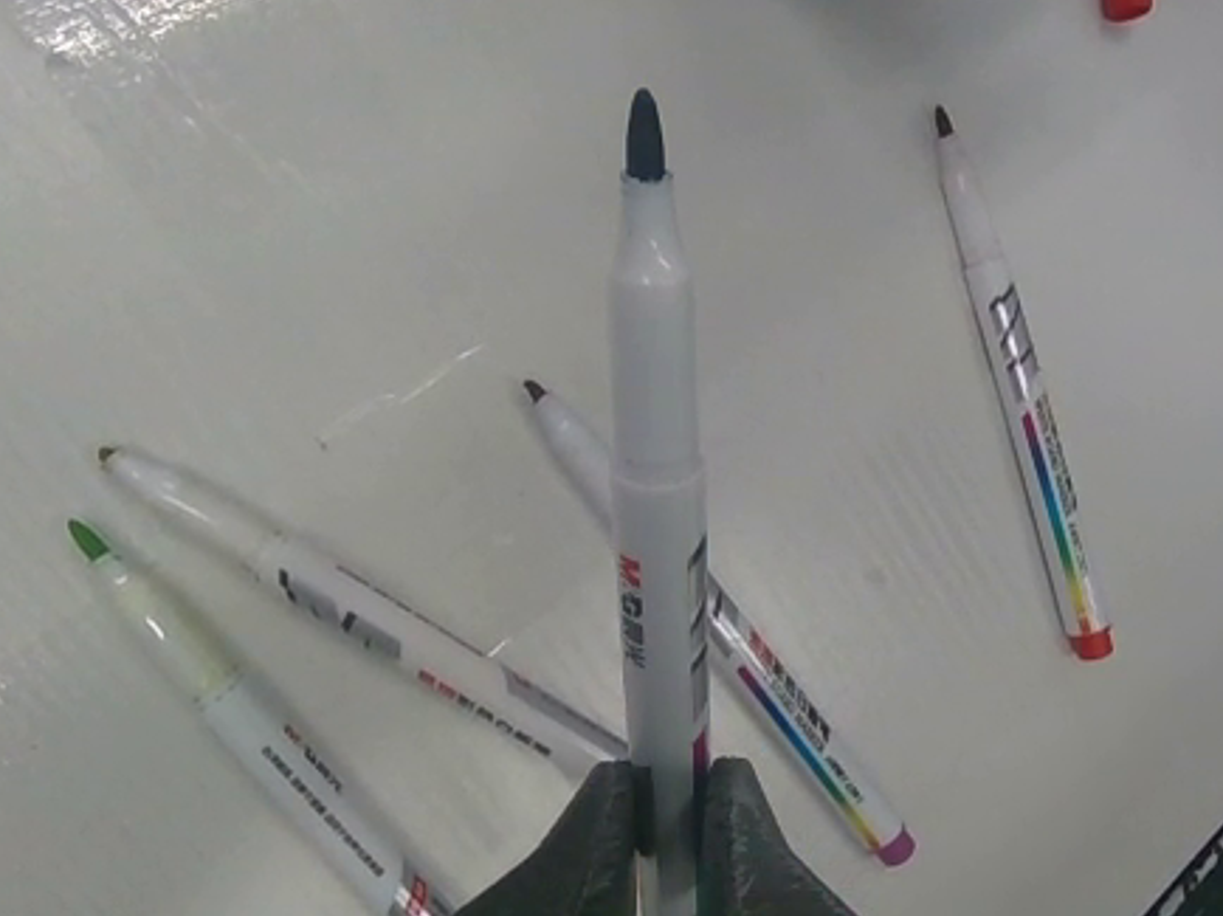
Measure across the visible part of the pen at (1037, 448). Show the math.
True size ≈ 13.5 cm
Endpoints: (941, 107), (1097, 657)
Size in pixels = sqrt((1097 - 941)^2 + (657 - 107)^2) = 572 px
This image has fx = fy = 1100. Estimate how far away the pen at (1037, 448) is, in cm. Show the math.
Distance from the camera = focal length * true size / size in pixels = 1100 * 13.5 / 572 = 26.0 cm
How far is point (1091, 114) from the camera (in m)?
0.271
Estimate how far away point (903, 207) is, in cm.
24.7
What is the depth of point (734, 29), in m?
0.226
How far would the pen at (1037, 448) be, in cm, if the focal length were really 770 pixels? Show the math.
Distance from the camera = focal length * true size / size in pixels = 770 * 13.5 / 572 = 18.2 cm
